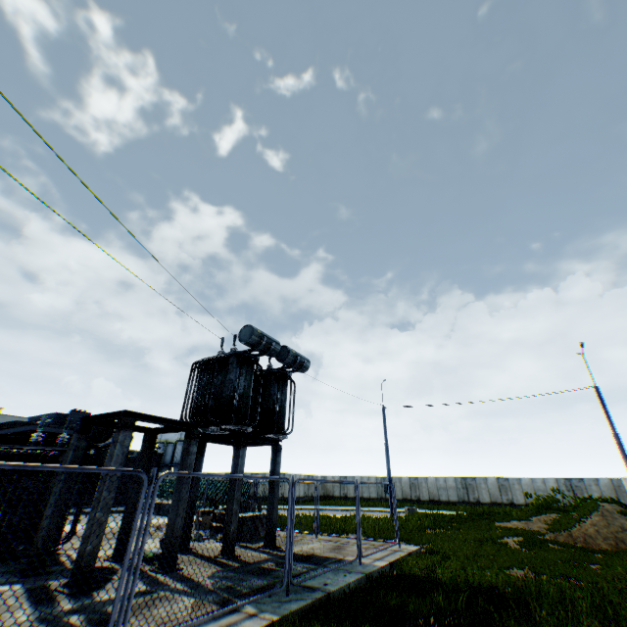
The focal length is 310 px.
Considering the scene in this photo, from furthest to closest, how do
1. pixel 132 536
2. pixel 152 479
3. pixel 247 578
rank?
pixel 247 578, pixel 152 479, pixel 132 536

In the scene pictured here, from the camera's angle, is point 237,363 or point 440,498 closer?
point 237,363

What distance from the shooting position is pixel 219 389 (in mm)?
12102

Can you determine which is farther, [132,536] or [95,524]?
[95,524]

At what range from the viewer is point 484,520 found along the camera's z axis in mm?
16578

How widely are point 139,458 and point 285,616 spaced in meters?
7.15

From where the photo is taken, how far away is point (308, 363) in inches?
588

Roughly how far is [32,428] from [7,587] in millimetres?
25891

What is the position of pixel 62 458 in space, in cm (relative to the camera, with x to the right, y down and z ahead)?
(-825, 477, 1029)

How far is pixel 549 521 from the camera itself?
14.8 m

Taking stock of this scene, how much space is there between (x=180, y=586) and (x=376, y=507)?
32235 millimetres

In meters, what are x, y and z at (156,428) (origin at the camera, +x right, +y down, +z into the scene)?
(-5.45, 3.99, 10.86)

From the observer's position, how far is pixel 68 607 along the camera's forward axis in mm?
5645

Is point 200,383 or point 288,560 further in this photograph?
point 200,383

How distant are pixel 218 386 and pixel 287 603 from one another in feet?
24.4

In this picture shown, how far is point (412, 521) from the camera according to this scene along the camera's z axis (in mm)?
15758

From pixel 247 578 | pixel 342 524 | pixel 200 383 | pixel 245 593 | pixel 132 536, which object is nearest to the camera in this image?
pixel 132 536

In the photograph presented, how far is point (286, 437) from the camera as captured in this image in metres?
13.3

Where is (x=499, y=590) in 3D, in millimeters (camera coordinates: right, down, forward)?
(4081, 6083, 6891)

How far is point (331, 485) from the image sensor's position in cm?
4947

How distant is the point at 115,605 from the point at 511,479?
4666 cm

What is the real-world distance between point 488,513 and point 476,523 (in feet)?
3.25

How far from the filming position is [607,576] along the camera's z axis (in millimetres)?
8719
